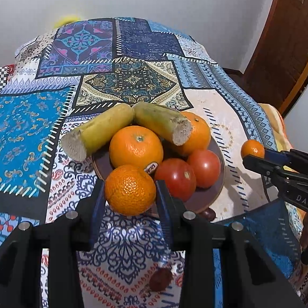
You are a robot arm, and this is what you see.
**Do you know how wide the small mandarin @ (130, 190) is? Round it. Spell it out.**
four centimetres

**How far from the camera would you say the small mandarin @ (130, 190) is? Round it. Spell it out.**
eleven centimetres

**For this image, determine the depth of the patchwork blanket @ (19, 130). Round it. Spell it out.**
twenty-three centimetres

